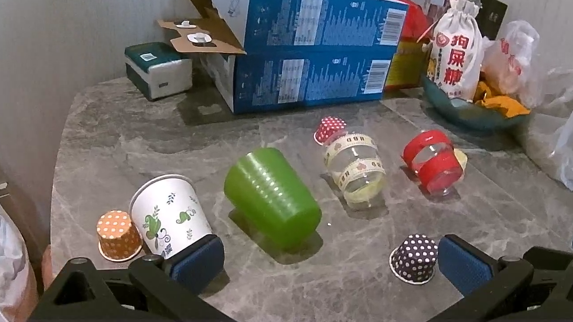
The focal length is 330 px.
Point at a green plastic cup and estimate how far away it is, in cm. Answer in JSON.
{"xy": [271, 197], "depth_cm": 29.5}
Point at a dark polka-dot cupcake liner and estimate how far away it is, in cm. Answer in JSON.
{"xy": [414, 258], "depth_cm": 29.9}
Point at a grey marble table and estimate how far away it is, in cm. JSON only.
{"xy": [285, 273], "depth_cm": 29.5}
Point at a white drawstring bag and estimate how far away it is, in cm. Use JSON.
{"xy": [456, 60], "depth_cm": 55.4}
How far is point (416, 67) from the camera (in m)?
0.725
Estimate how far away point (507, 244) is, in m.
0.373
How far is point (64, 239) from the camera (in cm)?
25.4
